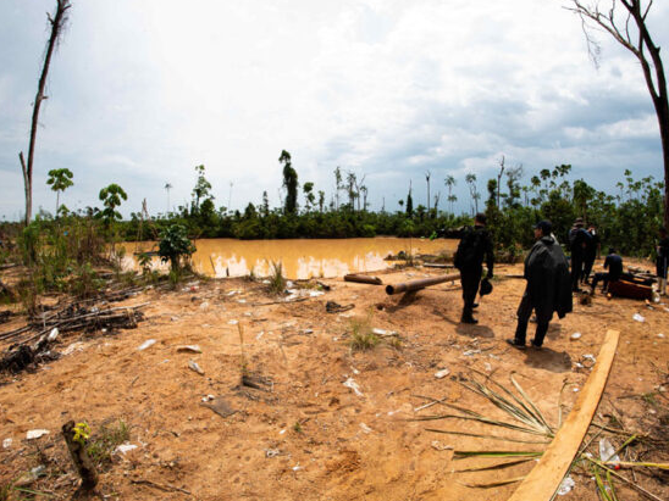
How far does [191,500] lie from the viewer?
95.6 inches

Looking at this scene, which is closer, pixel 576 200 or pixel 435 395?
pixel 435 395

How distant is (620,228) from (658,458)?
14.7 metres

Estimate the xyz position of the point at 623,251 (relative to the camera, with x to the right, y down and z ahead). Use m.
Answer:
(10.88, 0.05, 14.26)

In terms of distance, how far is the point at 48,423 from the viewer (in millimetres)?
3094

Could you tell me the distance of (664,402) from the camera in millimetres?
3504

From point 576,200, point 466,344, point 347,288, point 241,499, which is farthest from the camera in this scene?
point 576,200

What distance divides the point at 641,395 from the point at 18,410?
567 centimetres

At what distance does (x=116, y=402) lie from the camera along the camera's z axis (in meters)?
3.38

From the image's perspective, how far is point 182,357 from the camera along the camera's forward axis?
4.21m

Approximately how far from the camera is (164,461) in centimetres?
273

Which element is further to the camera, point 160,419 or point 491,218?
point 491,218

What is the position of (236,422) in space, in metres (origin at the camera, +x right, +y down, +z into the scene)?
(-0.84, 1.46, 3.22)

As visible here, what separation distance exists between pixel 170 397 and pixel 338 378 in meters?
1.64

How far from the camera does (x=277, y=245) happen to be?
70.0 ft

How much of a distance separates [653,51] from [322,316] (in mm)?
10307

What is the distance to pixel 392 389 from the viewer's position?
150 inches

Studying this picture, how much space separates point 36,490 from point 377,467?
2213mm

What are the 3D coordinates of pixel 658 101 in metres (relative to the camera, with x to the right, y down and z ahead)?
(7.87, -3.62, 9.17)

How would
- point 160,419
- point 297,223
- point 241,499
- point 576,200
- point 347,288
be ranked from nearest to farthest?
point 241,499, point 160,419, point 347,288, point 576,200, point 297,223

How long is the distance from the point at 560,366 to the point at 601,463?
184 cm

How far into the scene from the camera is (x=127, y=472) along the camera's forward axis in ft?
8.55

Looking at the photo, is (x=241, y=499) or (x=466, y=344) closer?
(x=241, y=499)
